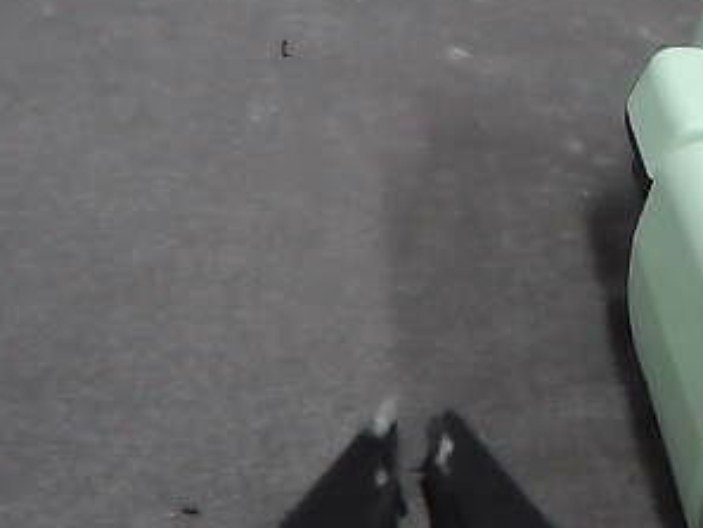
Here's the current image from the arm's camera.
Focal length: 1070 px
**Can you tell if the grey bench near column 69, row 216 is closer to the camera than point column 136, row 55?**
Yes

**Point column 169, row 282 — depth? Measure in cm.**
Somewhere near 32.4 cm.

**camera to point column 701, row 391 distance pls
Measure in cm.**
23.6 cm.

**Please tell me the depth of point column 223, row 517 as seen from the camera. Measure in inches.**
Its depth is about 10.2 in.

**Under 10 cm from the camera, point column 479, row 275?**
No

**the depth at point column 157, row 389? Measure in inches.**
Looks like 11.4 in.

